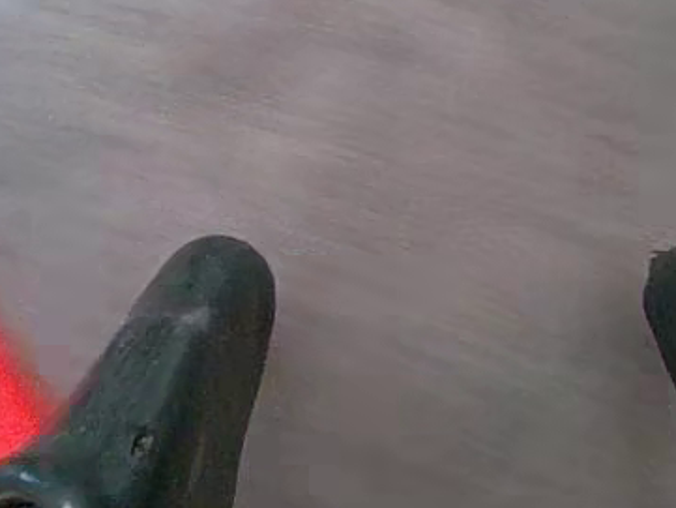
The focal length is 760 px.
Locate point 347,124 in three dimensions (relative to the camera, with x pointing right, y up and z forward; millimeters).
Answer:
(2, 23, 136)

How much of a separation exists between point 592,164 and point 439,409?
52 millimetres

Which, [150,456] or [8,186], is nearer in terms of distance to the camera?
[150,456]

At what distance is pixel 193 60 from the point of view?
14.7cm

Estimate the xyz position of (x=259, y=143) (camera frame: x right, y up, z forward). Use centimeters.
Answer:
(-1.4, 2.0, 13.7)

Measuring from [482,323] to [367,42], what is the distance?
57 millimetres

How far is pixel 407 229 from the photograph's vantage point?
12.9 centimetres

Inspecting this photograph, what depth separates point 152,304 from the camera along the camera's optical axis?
0.261ft

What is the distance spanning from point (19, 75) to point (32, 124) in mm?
14

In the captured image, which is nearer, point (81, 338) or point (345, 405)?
point (345, 405)

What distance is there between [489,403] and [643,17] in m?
0.081

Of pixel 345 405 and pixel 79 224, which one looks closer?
pixel 345 405

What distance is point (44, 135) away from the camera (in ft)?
0.500

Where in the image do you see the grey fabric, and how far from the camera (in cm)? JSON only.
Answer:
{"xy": [489, 111], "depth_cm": 13.6}

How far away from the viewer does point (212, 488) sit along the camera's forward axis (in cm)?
7.4

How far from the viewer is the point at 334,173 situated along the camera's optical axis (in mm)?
133

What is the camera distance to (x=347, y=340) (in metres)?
0.125

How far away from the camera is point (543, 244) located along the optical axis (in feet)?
0.422
